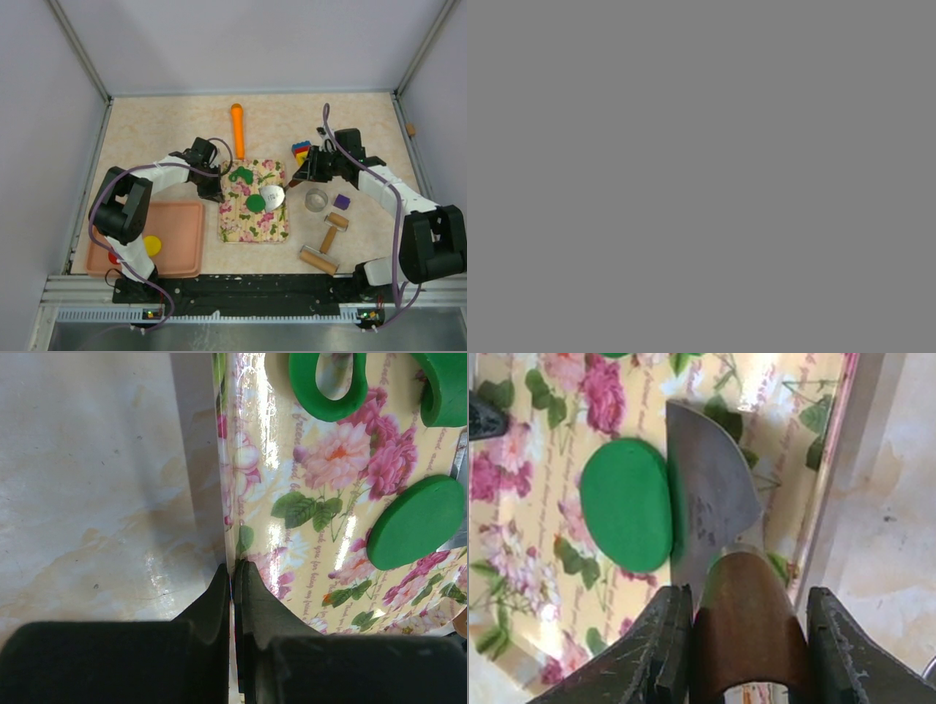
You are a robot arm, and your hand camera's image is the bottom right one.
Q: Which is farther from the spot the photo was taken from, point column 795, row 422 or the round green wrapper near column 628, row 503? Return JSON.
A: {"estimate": "round green wrapper near column 628, row 503"}
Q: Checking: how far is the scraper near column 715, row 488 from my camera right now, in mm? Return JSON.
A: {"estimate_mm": 261}
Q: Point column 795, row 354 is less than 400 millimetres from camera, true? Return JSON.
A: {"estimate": true}
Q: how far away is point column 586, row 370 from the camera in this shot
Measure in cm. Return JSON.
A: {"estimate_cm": 30.8}
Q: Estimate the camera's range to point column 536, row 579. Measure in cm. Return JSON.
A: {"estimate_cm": 36.9}
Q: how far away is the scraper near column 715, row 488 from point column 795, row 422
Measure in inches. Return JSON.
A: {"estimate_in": 1.8}
